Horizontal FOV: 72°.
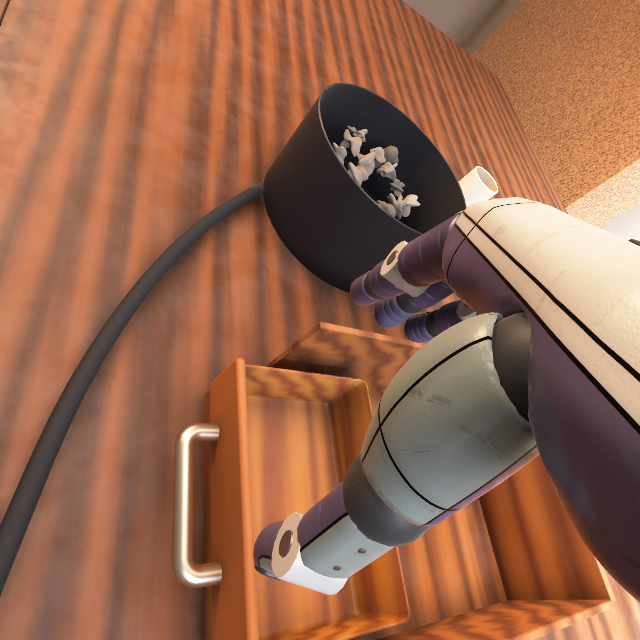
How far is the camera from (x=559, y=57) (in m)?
1.683

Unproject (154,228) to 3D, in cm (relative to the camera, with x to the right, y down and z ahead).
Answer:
(-18.1, -10.0, 48.0)

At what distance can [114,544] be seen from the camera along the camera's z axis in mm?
328

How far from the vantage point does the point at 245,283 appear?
0.518m

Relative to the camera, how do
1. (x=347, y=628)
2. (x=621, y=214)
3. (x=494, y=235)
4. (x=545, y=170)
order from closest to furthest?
(x=494, y=235) → (x=347, y=628) → (x=545, y=170) → (x=621, y=214)

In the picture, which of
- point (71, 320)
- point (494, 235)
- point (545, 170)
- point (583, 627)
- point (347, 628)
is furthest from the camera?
point (545, 170)

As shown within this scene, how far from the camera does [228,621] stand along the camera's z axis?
0.937 feet

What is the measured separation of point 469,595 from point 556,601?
0.088 meters

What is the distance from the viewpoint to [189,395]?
41.5 centimetres

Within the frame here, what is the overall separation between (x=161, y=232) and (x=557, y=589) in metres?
0.580

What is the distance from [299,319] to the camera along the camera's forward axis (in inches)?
21.29

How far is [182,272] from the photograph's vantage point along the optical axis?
47.5 centimetres

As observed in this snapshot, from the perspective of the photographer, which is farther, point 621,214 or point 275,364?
point 621,214

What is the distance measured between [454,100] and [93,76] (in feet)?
3.580

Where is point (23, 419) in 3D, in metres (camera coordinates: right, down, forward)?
(-0.224, 0.075, 0.332)

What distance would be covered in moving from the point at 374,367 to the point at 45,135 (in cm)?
42.3

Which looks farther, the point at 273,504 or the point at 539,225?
the point at 273,504

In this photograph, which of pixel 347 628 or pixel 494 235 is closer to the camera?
pixel 494 235

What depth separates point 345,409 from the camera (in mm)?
471

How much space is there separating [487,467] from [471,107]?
1.535 meters

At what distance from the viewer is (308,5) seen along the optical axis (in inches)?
39.79

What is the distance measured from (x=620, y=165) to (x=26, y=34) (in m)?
1.621

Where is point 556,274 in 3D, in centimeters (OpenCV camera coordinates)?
(4.1, -0.8, 7.7)
